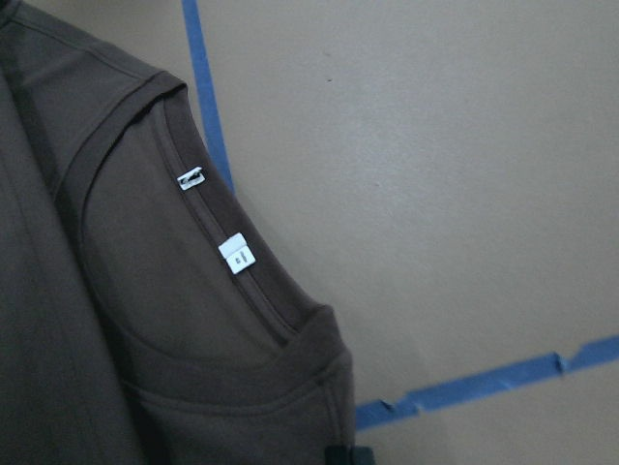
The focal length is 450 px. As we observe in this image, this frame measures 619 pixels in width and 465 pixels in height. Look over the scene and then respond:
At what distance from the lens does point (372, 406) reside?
0.19 meters

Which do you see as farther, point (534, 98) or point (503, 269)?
point (534, 98)

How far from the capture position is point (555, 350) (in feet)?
0.64

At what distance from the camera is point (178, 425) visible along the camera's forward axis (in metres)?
0.19

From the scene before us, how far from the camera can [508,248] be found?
218mm

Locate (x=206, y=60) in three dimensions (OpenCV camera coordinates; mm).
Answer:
(-66, -108, 283)

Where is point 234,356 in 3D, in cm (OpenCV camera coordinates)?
(-3.4, 5.6, 20.1)

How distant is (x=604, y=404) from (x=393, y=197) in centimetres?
12.9

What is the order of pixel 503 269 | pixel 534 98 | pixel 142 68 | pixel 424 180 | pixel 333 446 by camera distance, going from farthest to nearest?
1. pixel 142 68
2. pixel 534 98
3. pixel 424 180
4. pixel 503 269
5. pixel 333 446

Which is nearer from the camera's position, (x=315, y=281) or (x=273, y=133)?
(x=315, y=281)

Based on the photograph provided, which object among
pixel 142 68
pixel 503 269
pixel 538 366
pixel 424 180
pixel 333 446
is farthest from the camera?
pixel 142 68

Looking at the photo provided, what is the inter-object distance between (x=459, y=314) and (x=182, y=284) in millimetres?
133

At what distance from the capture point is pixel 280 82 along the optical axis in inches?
10.70

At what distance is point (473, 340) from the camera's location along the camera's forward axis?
7.85 inches

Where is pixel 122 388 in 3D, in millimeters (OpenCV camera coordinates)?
(-83, 70, 197)

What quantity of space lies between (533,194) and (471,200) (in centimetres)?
3.2

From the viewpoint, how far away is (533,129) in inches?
9.77

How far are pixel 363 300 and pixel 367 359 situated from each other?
0.03m

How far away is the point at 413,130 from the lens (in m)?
0.25

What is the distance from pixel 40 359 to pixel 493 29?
31.2 centimetres

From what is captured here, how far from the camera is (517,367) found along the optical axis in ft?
0.64

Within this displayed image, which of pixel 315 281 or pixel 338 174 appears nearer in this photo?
pixel 315 281

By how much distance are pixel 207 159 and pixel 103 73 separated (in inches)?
3.92
